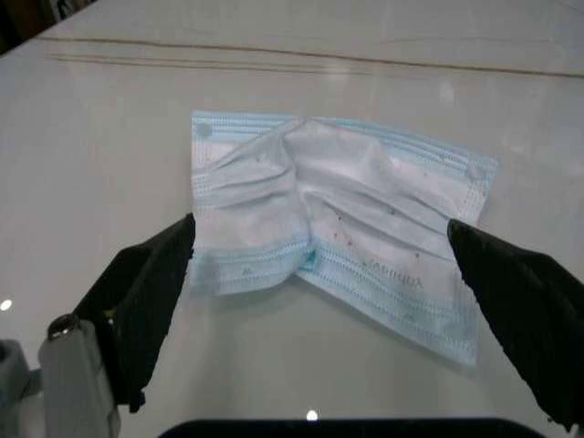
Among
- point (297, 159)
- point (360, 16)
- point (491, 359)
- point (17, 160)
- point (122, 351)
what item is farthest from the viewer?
point (360, 16)

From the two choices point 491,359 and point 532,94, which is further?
point 532,94

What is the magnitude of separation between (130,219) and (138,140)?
0.06 meters

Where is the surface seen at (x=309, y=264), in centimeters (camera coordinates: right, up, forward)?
(0.9, -1.6, 13.4)

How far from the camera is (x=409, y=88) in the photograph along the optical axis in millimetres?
227

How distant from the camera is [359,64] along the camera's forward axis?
250 millimetres

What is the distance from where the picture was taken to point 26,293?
13.8 cm

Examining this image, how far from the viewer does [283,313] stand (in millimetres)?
125

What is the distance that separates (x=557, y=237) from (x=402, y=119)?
9.9 centimetres

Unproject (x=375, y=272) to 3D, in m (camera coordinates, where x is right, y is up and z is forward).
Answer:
(0.038, -0.018, 0.131)

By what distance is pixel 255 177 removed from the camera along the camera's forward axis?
15.3 cm

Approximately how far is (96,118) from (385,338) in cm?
22.7

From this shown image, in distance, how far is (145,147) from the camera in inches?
7.70

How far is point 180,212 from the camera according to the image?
16.0cm

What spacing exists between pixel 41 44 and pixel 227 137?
26.5 cm

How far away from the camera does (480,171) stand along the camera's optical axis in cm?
15.8

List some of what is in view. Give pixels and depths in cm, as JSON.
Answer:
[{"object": "crumpled pale-blue face mask", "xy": [338, 227], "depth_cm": 14.4}]

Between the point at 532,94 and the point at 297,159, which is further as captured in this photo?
the point at 532,94
